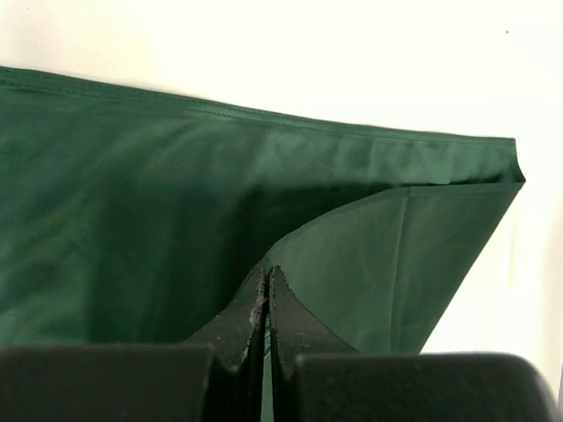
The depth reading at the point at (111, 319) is 20 cm.
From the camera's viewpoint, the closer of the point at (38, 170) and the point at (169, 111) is the point at (38, 170).
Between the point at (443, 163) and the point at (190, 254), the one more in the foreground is the point at (190, 254).
